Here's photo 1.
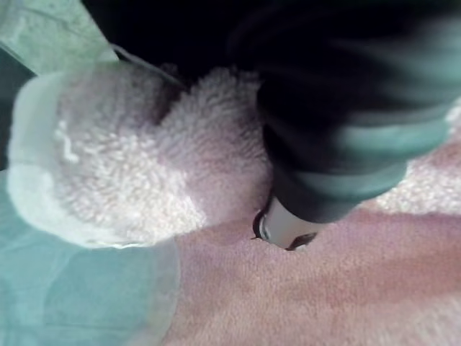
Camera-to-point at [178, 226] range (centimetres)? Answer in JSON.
{"value_cm": 8}
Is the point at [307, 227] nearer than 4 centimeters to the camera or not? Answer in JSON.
{"value": false}
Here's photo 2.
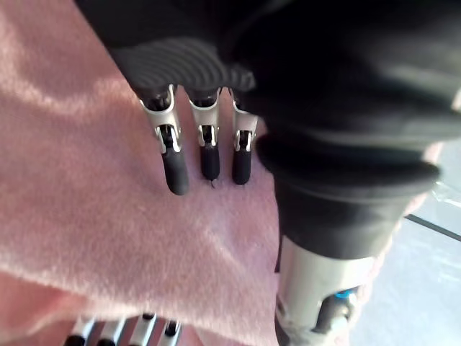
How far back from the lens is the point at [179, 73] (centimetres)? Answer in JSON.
{"value_cm": 8}
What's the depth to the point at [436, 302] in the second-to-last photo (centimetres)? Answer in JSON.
{"value_cm": 11}
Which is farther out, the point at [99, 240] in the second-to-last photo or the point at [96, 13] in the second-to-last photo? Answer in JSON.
{"value": "point at [99, 240] in the second-to-last photo"}
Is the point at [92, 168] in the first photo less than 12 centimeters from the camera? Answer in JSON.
{"value": true}
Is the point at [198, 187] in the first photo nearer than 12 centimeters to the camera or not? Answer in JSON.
{"value": true}
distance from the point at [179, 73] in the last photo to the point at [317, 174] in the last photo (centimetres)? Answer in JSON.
{"value_cm": 6}
